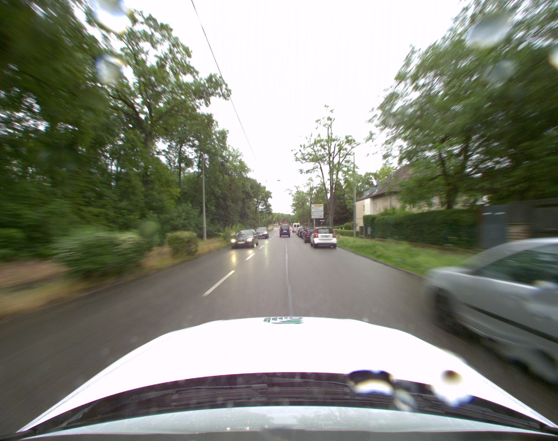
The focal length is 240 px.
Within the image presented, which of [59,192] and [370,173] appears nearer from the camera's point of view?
[59,192]

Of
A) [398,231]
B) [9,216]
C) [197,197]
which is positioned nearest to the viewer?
[9,216]

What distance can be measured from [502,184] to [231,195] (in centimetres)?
3877

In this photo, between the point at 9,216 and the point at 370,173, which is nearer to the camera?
the point at 9,216

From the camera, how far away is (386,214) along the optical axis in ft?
70.7

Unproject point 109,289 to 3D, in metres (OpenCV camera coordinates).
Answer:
(-5.07, 2.04, 7.19)

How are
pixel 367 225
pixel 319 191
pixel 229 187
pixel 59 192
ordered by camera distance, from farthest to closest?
pixel 319 191, pixel 229 187, pixel 367 225, pixel 59 192

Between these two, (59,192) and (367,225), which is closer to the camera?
(59,192)

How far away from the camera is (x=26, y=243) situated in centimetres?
1090

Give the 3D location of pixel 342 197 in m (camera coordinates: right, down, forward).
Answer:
(15.51, -5.44, 58.50)

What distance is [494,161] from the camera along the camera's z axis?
9939mm

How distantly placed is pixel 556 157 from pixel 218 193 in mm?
34990

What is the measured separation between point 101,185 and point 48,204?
5430 mm

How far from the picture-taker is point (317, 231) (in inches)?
689

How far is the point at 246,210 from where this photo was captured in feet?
218

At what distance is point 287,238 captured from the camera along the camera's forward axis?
105 feet

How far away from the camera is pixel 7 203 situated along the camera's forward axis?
11.7 meters

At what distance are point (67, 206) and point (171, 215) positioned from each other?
466 inches

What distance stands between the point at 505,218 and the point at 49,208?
68.3 feet

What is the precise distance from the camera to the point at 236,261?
10.8 metres

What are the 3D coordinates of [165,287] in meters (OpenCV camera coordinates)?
(-3.07, 1.78, 6.46)

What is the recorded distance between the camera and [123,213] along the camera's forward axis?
19.7 meters

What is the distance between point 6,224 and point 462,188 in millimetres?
22742
